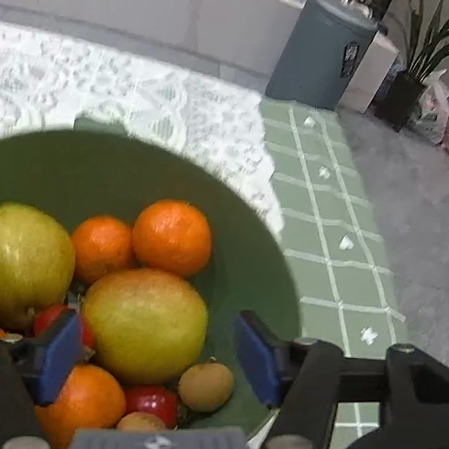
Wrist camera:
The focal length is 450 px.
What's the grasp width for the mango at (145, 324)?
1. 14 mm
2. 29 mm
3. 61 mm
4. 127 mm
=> 3. 61 mm
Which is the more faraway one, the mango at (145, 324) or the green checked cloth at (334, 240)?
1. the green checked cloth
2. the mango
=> 1. the green checked cloth
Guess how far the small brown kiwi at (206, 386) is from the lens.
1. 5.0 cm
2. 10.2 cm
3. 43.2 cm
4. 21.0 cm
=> 4. 21.0 cm
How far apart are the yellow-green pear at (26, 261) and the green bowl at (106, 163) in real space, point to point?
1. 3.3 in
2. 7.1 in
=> 1. 3.3 in
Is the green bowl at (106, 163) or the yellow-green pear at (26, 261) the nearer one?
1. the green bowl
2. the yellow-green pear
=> 2. the yellow-green pear
